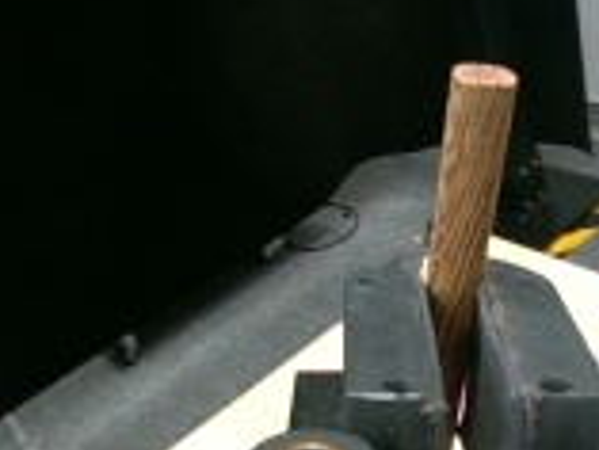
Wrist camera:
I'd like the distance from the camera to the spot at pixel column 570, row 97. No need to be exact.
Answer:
Maybe 1.6m.
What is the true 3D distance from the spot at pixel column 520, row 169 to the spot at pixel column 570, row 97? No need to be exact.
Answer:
My estimate is 0.2m.
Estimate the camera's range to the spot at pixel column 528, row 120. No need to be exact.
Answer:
About 1.6m from the camera.
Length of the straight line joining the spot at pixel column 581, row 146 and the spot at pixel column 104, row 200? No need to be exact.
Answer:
It's about 0.9m.
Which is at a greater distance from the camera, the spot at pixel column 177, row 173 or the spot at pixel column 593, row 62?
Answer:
The more distant is the spot at pixel column 593, row 62.
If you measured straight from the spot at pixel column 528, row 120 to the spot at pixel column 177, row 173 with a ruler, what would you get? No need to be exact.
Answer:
I get 0.7m.
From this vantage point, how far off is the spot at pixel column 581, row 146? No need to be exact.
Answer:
Estimated at 1.6m.
